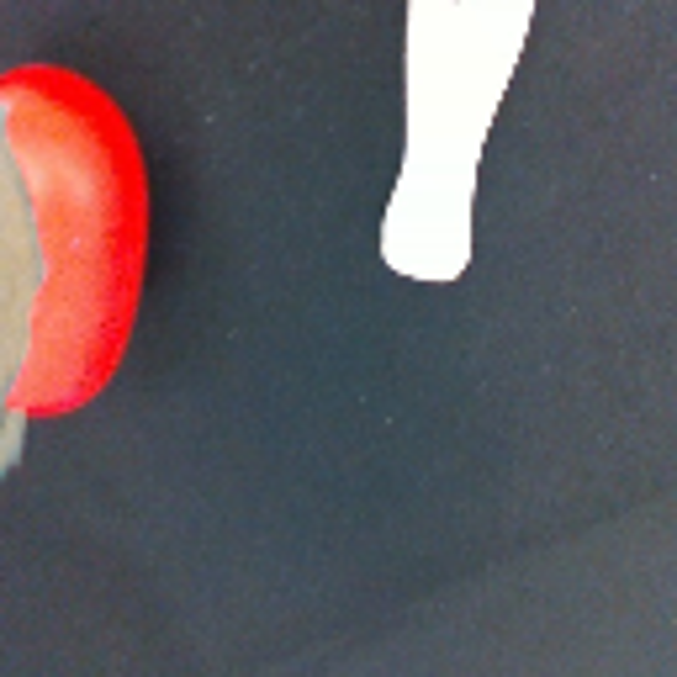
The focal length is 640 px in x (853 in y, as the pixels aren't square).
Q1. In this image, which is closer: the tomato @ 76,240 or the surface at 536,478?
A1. Going with the tomato @ 76,240.

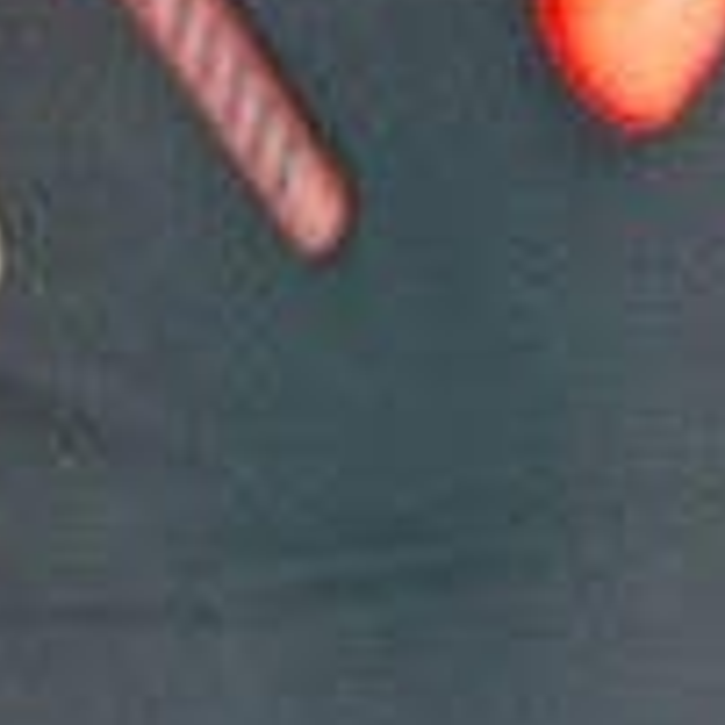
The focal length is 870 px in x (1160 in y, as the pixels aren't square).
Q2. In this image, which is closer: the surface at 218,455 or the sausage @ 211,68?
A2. Going with the sausage @ 211,68.

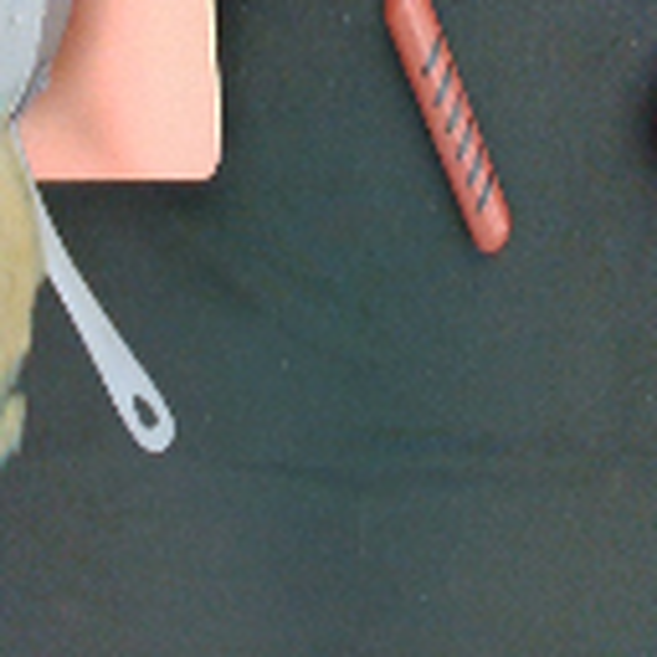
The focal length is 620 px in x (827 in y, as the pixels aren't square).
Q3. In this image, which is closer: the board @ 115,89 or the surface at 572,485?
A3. Going with the board @ 115,89.

